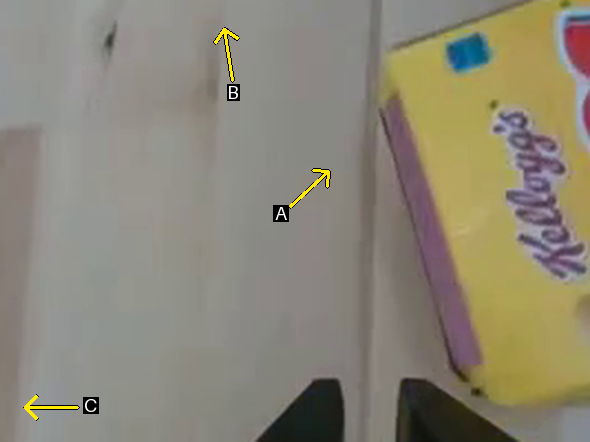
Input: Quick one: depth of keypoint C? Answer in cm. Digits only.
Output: 18.1
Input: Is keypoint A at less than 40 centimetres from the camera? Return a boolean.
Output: true
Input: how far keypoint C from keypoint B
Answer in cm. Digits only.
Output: 11.2
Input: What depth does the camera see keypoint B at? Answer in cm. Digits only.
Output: 19.8
